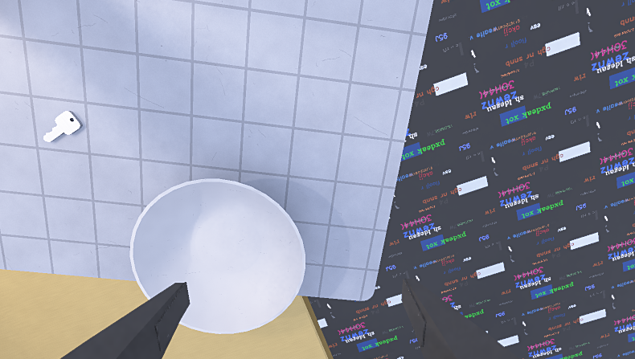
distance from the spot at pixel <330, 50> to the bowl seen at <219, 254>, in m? 0.245 metres
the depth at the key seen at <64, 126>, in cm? 28.5 centimetres
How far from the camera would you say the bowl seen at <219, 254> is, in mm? 326 millimetres
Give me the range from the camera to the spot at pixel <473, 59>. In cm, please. 89.7 centimetres
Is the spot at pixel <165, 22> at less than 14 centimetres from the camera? no
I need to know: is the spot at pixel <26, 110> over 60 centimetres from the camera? no
